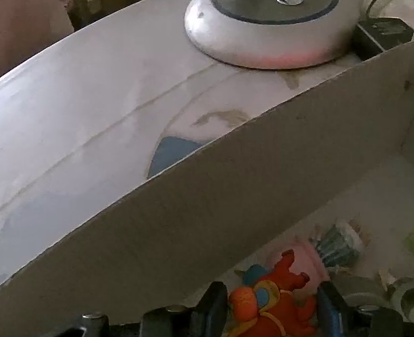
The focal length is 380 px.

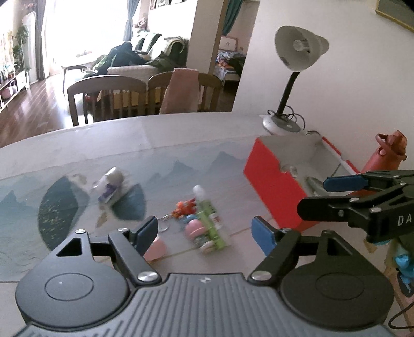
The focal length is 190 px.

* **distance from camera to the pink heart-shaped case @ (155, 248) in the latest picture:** 268mm
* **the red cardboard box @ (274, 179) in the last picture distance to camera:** 376mm
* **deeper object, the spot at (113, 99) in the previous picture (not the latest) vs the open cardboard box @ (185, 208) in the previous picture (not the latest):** The spot at (113, 99) in the previous picture (not the latest)
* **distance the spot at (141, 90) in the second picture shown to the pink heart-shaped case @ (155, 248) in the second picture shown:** 857mm
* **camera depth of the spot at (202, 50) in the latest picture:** 1692mm
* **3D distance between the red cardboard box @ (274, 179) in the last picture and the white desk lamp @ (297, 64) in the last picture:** 349mm
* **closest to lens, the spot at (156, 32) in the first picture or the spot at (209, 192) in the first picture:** The spot at (209, 192) in the first picture
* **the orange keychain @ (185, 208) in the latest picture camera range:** 364mm
